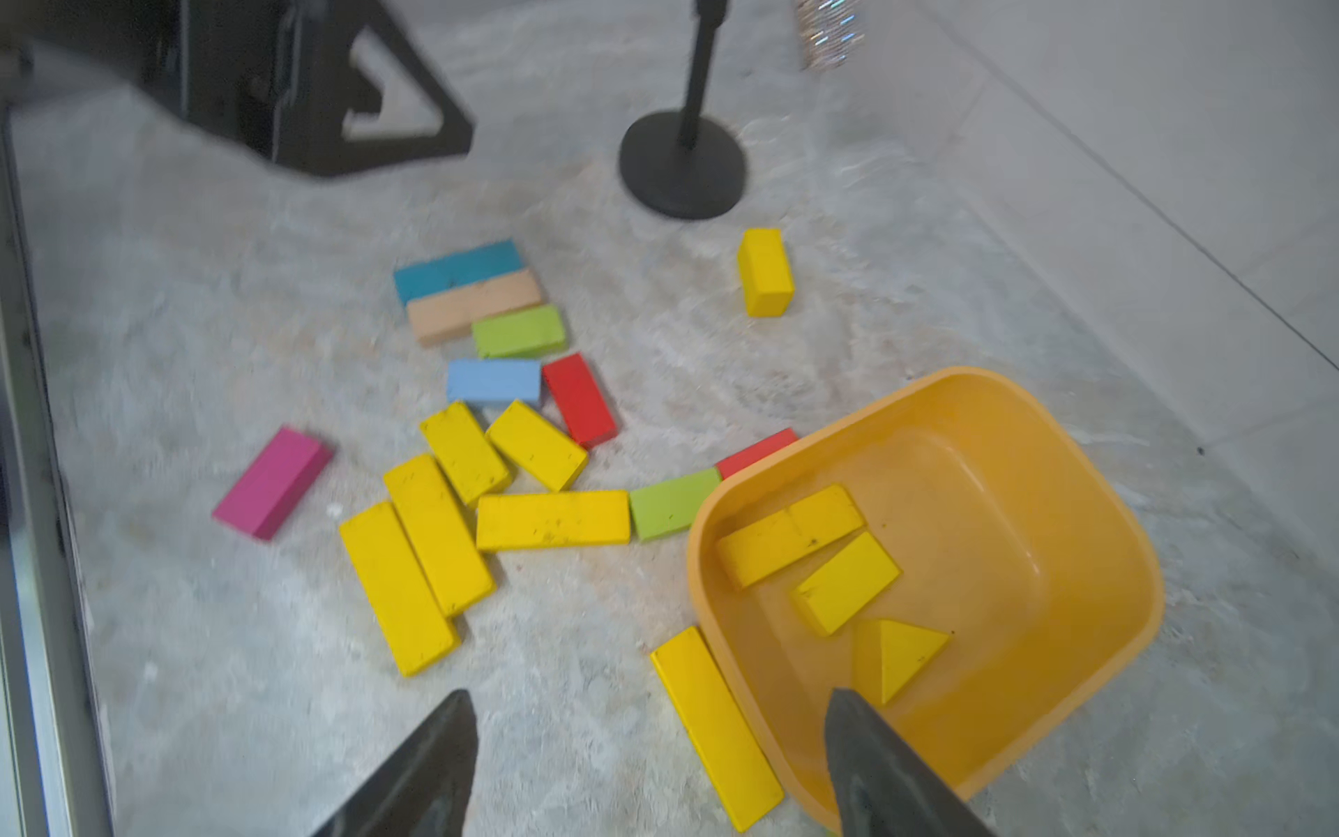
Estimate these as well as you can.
Query: To keep the yellow bar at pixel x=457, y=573 in view, which half of the photo should you cover, the right or left? Return JSON.
Result: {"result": "right"}
Query: Should a person facing the camera turn right to look at the yellow bar? Return JSON.
Result: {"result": "yes"}
